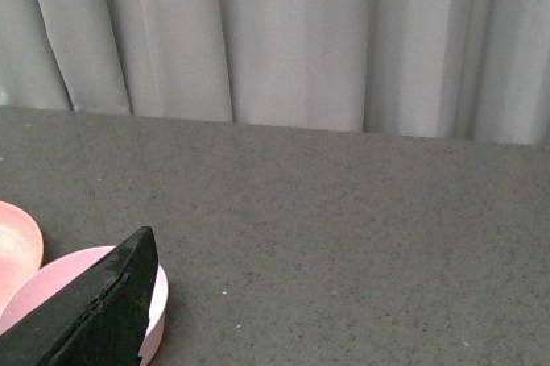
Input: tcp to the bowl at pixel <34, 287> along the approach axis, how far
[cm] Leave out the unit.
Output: 21.2
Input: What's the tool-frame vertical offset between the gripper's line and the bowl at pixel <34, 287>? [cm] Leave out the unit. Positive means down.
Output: 24.7
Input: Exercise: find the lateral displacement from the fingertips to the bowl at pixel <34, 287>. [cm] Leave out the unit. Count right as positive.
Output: -23.1
